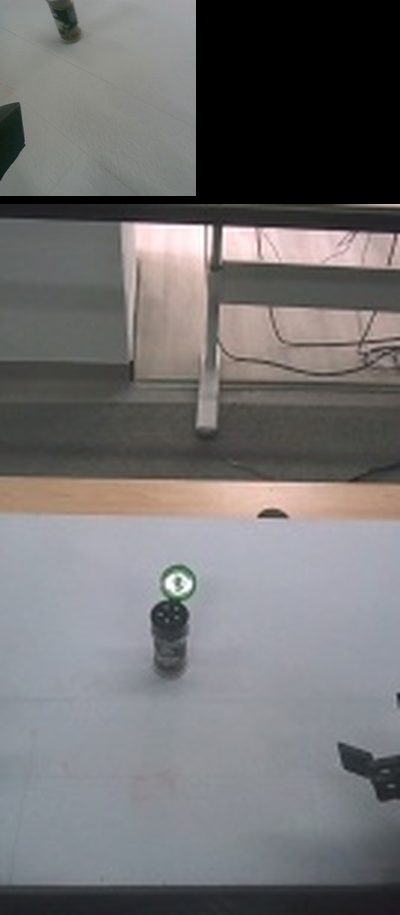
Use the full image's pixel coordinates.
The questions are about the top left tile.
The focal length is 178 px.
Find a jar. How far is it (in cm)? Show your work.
Pixel: (65, 19)
Edge pixels: (55, 23), (76, 14)
Apparent size = sqrt((76 - 55)**2 + (23 - 14)**2) = 23 px
True size ~ 3.5 cm
Distance from the camera = focal length * true size / apparent size = 178 * 3.5 / 23 = 27.1 cm
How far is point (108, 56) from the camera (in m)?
0.276
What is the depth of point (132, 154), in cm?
18.9
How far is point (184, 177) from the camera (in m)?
0.169
